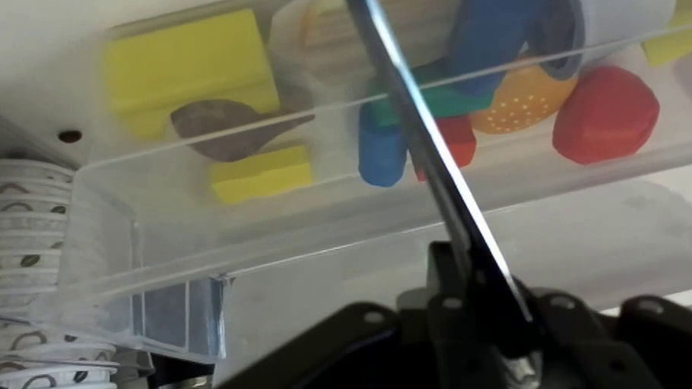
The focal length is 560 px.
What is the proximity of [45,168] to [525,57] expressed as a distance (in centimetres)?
24.6

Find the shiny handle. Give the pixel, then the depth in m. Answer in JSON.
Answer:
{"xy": [391, 64], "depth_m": 0.142}

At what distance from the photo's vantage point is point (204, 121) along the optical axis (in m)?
0.232

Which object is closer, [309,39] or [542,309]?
[542,309]

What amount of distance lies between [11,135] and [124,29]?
9.7 cm

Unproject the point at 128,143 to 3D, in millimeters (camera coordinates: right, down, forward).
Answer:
(-87, -21, 228)

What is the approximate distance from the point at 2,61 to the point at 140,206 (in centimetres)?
7.8

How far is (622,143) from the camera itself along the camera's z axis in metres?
0.317

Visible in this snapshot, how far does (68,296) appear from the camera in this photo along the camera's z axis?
6.58 inches

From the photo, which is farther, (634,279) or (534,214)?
(534,214)

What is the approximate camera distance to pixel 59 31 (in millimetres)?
222

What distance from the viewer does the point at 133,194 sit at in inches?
9.23

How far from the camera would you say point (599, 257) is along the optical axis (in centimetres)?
36.0

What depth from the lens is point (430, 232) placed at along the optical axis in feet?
1.321

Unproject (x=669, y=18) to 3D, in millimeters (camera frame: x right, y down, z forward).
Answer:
(132, -72, 228)

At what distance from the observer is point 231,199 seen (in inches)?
13.83

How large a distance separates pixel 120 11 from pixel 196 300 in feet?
0.525
